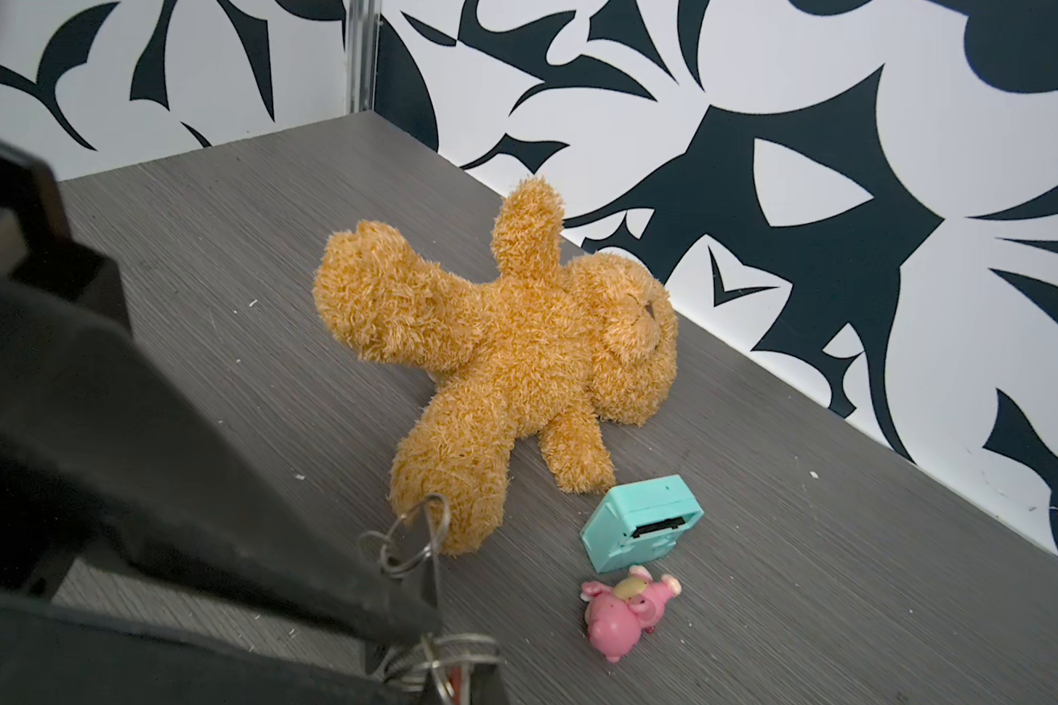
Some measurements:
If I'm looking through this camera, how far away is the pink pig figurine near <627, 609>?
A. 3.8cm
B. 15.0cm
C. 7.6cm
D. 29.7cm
D
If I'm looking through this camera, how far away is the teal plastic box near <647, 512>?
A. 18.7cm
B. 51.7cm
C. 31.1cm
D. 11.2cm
C
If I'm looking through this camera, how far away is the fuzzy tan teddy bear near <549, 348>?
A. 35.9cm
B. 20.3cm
A
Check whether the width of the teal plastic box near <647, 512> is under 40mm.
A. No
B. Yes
A
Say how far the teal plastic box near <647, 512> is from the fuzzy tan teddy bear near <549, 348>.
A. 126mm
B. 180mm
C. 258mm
A
